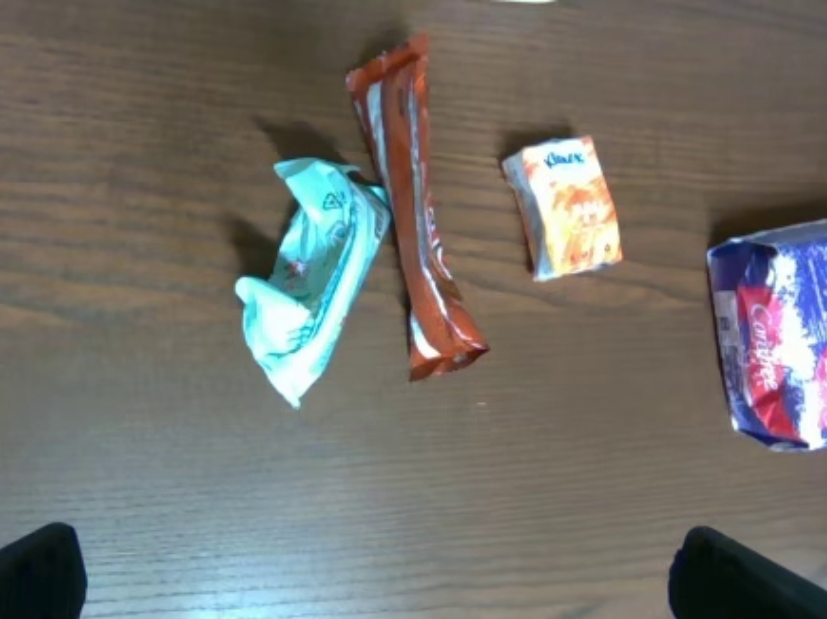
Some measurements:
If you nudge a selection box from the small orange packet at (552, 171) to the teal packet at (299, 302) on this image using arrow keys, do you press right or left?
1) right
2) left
2)
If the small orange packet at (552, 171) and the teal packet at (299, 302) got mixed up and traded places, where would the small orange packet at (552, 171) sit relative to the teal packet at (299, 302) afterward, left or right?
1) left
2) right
1)
